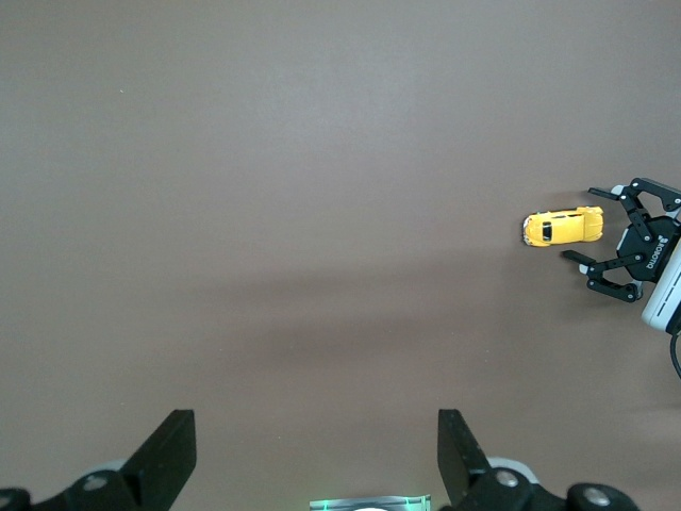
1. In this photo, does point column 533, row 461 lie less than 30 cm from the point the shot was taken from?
No.
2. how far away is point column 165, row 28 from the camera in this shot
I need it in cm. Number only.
51.5
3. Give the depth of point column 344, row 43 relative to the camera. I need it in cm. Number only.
52.3
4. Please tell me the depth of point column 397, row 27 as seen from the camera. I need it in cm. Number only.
52.0
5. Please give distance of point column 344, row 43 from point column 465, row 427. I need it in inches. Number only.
20.2
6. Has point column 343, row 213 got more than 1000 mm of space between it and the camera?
No.
